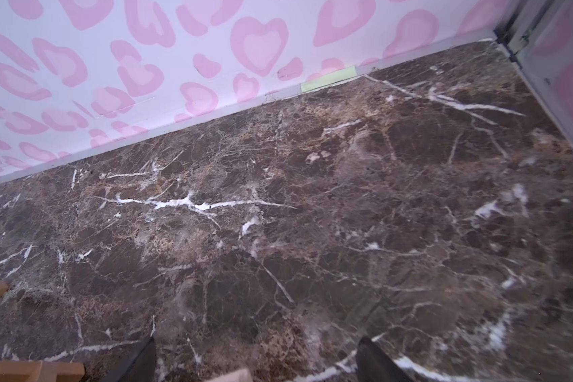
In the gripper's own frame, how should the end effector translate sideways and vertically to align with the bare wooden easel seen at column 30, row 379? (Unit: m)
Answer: left by 0.220, then down by 0.157
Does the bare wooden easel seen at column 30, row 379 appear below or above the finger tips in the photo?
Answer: below
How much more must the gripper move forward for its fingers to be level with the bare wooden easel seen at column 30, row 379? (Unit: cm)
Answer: 5.7
